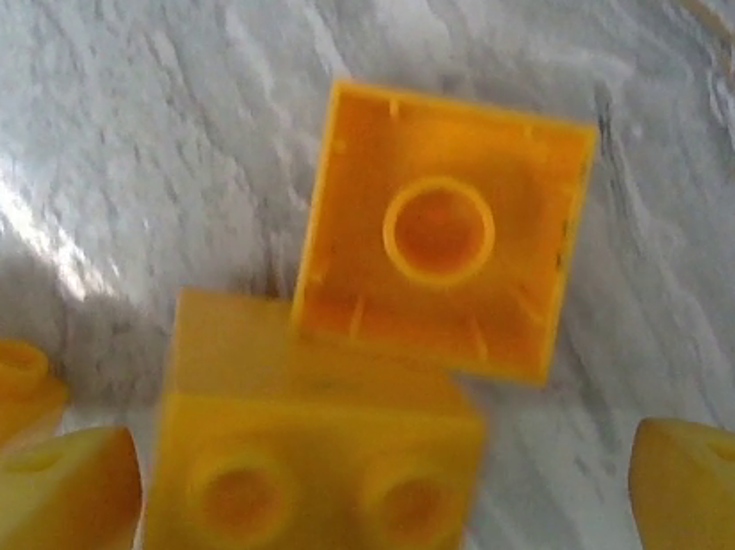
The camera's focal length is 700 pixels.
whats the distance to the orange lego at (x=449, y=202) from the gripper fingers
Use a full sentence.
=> The orange lego at (x=449, y=202) sits 3.6 cm from the gripper's fingertips.
